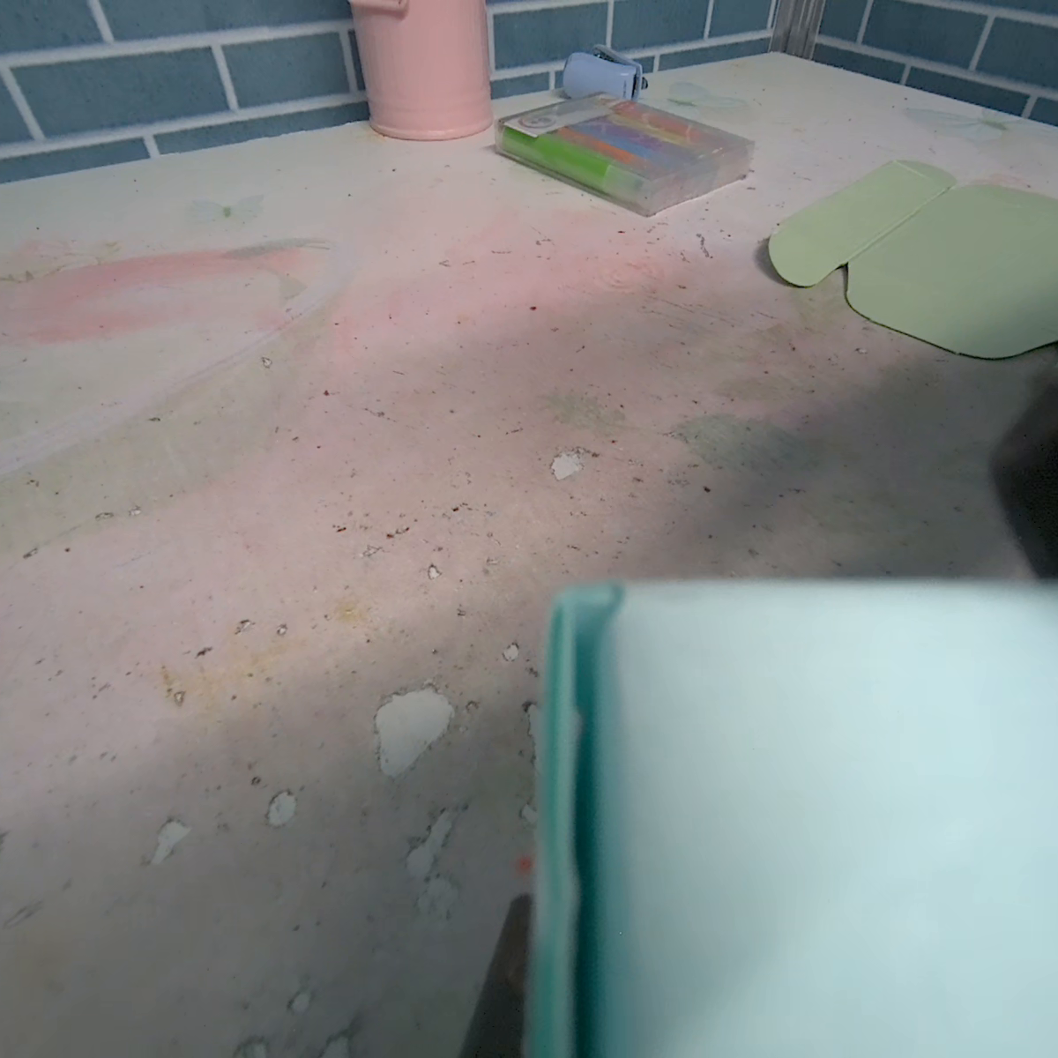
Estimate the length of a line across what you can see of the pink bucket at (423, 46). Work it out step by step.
Physical size: about 8.7 cm
Edge pixels: (363, 71), (488, 65)
Size in pixels = sqrt((488 - 363)^2 + (71 - 65)^2) = 125 px
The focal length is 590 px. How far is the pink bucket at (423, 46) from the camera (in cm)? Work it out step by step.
Distance = focal length * physical size / size in pixels = 590 * 8.7 / 125 = 41.1 cm
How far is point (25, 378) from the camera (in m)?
0.241
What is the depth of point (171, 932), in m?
0.119
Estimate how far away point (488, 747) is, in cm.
14.3
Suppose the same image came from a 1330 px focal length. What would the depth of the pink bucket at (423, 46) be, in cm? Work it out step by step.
Distance = focal length * physical size / size in pixels = 1330 * 8.7 / 125 = 92.6 cm
